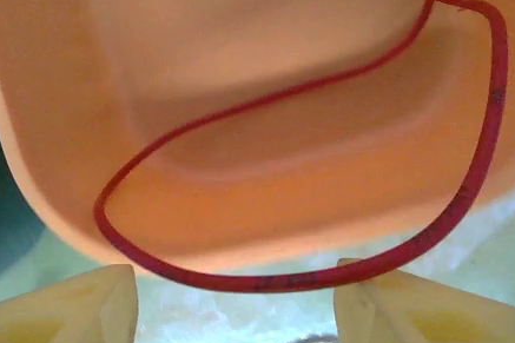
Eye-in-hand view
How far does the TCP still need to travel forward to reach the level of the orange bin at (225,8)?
~11.5 cm
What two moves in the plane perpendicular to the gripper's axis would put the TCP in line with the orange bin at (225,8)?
0.2 cm left; 2.9 cm up
